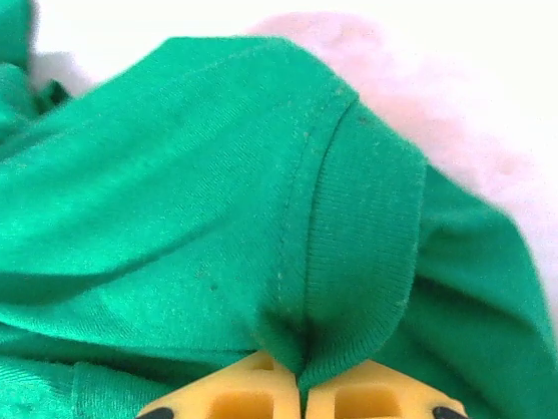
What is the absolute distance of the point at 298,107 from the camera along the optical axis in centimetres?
9.2

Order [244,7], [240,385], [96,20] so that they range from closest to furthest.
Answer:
[240,385] → [244,7] → [96,20]

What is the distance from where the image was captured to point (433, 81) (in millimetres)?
139

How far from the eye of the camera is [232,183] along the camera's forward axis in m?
0.095

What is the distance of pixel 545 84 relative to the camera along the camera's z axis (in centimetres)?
12.6

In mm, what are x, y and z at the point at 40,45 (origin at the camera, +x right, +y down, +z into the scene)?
(-124, -85, 210)

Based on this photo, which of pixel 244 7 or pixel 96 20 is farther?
pixel 96 20

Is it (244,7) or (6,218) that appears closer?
(6,218)

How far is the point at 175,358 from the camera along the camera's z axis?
0.339ft

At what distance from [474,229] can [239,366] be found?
0.076m

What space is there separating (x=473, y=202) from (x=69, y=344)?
0.127 m

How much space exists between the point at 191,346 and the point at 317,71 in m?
0.074

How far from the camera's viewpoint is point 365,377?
72mm

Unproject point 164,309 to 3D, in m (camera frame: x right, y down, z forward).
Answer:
(-0.028, 0.024, 0.097)

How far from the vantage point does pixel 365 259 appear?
0.075 m

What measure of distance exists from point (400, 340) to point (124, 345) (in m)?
0.074

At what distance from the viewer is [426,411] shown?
0.061 m

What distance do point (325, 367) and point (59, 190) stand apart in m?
0.083

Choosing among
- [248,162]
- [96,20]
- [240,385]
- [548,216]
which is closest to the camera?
[240,385]

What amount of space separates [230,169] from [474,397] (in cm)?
8.8

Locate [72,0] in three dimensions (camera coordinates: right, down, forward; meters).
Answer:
(-0.105, -0.106, 0.205)

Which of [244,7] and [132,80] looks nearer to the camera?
[132,80]

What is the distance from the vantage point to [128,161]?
10.5 centimetres
